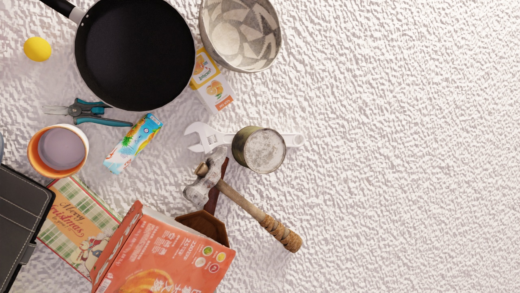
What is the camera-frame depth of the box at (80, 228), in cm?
67.1
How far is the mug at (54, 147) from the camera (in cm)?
61.7
